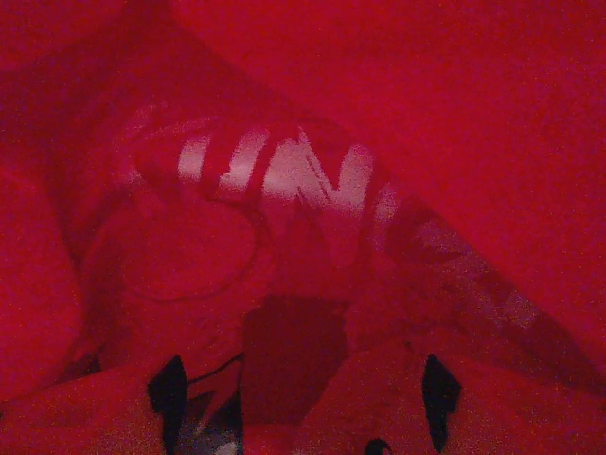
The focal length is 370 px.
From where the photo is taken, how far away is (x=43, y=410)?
6.6cm

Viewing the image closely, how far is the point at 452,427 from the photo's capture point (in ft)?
0.255

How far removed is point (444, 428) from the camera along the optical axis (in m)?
0.082

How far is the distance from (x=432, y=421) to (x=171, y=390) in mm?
63

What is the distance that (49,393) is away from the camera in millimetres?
70

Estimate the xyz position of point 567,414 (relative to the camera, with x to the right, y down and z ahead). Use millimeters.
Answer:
(46, 32, 64)

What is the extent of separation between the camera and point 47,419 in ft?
0.215

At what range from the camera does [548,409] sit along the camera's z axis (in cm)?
6.7

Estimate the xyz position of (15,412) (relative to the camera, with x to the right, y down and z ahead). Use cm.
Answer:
(-5.0, 3.1, 6.4)

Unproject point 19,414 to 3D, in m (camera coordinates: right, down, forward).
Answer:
(-0.049, 0.032, 0.064)

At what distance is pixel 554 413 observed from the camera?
0.216 ft

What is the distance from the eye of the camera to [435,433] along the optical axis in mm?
88

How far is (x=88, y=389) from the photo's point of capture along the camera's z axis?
7.2 cm
